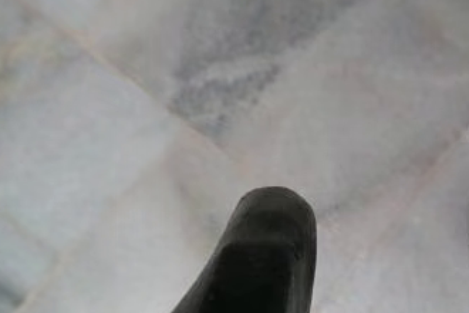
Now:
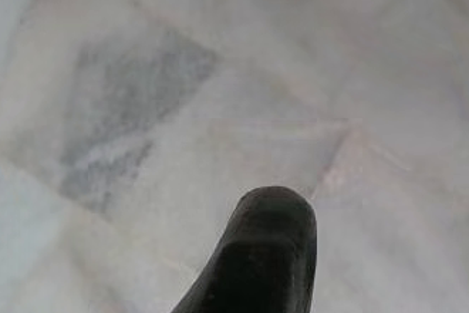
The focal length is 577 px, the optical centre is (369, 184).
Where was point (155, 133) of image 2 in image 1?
[284, 58]
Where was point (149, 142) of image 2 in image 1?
[276, 68]
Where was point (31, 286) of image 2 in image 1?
[126, 205]
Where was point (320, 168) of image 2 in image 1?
[459, 123]
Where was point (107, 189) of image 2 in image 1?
[222, 112]
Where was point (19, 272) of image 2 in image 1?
[113, 188]
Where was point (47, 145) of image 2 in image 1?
[160, 56]
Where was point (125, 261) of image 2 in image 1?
[233, 191]
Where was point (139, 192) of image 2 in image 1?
[258, 120]
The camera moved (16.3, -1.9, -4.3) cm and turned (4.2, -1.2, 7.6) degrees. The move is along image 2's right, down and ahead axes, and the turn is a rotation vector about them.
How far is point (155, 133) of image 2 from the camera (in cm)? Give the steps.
In image 1: (284, 58)
Lens distortion: small
Without the rotation = (284, 58) rotated by (-4.2, 1.2, -7.6) degrees = (284, 113)
Shift in x = 284 - 155 = 129 px
Pixels from centre = 284 - 369 = -85 px
Depth = (focal length * move right - pixels from centre * move ahead) / shift = (577 * 16.3 - (-85) * (-4.3)) / 129 = (9405.1 - 365.5) / 129 = 9039.6 / 129 = 70.1 cm
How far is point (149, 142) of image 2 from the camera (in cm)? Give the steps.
In image 1: (276, 68)
Lens distortion: small
Without the rotation = (276, 68) rotated by (-4.2, 1.2, -7.6) degrees = (278, 124)
Shift in x = 278 - 149 = 129 px
Pixels from centre = 278 - 369 = -91 px
Depth = (focal length * move right - pixels from centre * move ahead) / shift = (577 * 16.3 - (-91) * (-4.3)) / 129 = (9405.1 - 391.3) / 129 = 9013.8 / 129 = 69.9 cm
